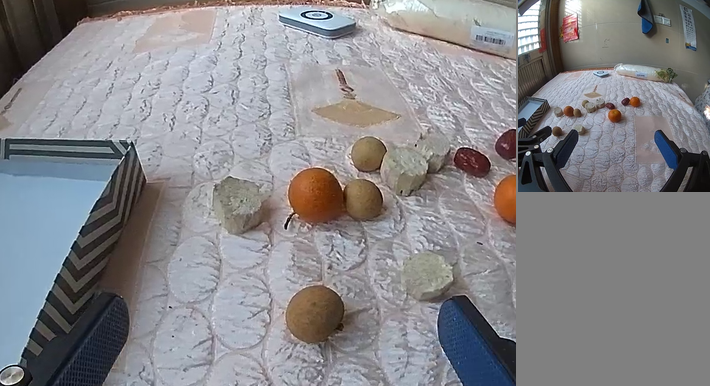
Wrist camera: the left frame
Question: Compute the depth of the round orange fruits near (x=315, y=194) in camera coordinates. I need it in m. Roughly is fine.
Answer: Close to 0.21 m.

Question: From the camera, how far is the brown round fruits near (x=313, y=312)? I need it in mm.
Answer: The camera is 160 mm from the brown round fruits near (x=313, y=312).

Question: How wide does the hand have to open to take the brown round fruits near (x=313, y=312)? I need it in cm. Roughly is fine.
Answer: Around 3 cm across.

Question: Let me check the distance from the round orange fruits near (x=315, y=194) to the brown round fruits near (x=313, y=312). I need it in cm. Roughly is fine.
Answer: Around 7 cm, point to point.

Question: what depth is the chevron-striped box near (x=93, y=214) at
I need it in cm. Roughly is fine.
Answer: Depth: 18 cm.

